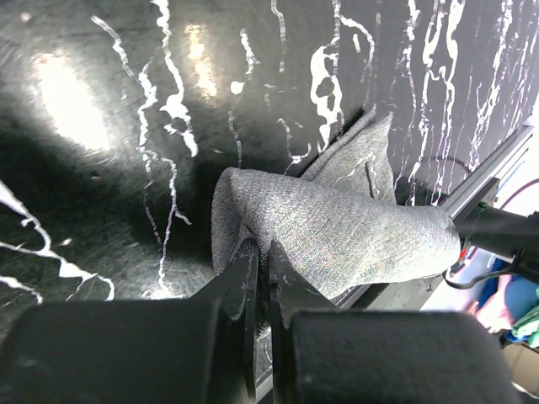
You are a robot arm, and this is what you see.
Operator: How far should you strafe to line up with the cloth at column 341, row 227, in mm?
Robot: 39 millimeters to the right.
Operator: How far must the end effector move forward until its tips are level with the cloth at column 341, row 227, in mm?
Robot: 22 millimeters in the pointing direction.
